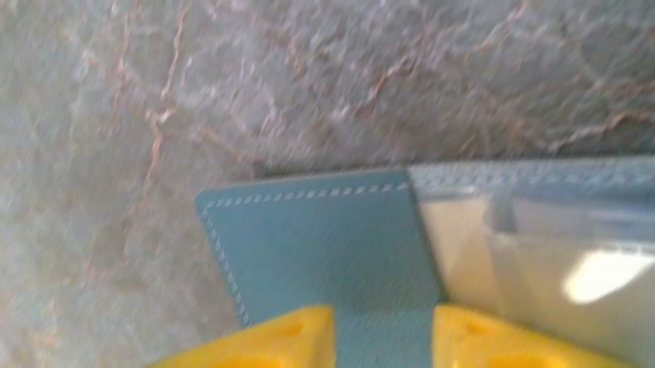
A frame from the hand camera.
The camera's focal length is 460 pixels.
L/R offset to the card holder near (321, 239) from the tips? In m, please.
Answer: left by 0.014 m
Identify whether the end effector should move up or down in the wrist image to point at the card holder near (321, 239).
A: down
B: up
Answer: B
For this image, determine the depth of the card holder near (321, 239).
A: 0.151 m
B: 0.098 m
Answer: B
